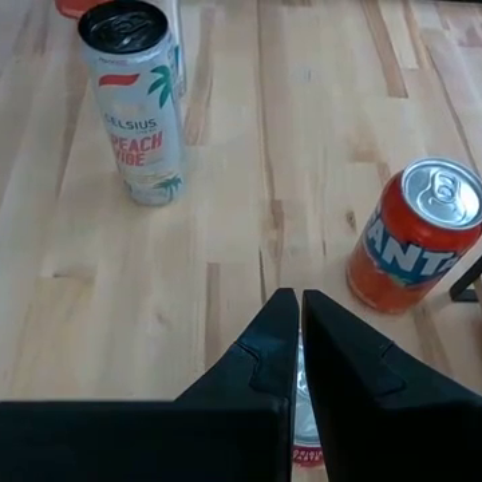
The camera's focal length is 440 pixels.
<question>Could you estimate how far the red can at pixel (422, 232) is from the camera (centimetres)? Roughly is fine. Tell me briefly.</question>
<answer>The red can at pixel (422, 232) has a depth from the camera of 25 centimetres.</answer>
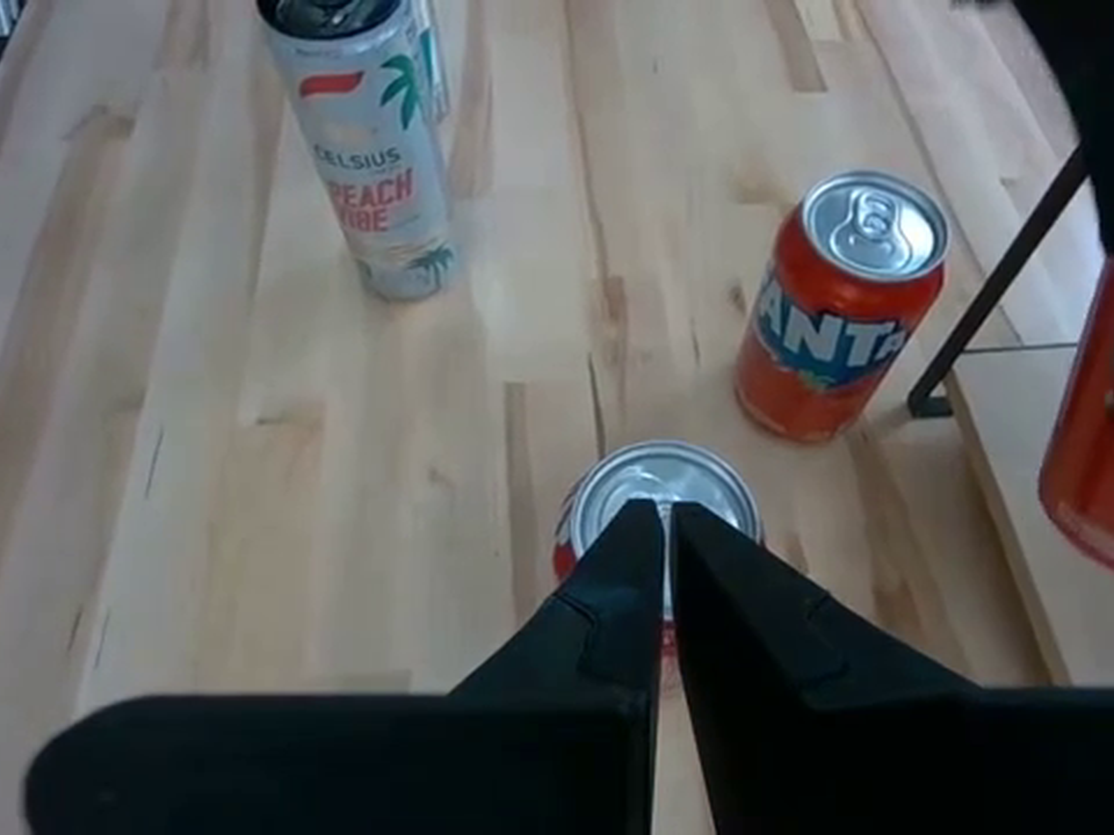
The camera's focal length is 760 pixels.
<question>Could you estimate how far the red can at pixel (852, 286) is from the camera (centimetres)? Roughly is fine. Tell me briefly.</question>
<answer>The red can at pixel (852, 286) has a depth from the camera of 27 centimetres.</answer>
